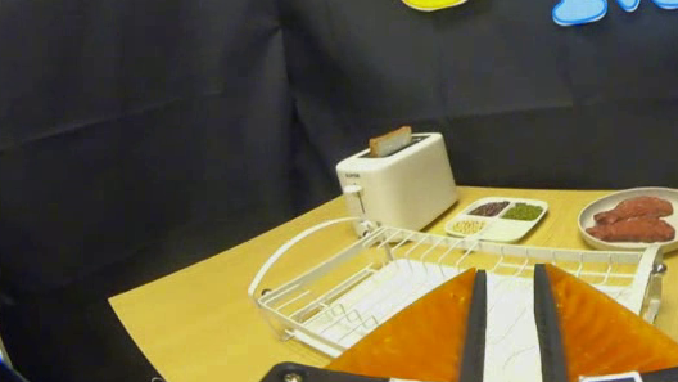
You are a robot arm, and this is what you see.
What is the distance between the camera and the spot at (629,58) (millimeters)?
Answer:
From the viewpoint of this photo, the spot at (629,58) is 581 millimeters away.
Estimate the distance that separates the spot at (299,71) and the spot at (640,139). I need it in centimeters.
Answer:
The spot at (299,71) and the spot at (640,139) sit about 94.8 centimeters from each other.
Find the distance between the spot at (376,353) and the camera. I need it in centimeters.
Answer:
The camera sees the spot at (376,353) at a depth of 10.6 centimeters.
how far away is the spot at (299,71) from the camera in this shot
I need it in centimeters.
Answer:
Measured from the camera, the spot at (299,71) is 121.6 centimeters away.
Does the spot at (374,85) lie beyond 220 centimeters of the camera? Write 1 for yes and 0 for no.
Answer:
0
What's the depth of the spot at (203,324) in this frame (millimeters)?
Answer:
The estimated depth of the spot at (203,324) from the camera is 601 millimeters.
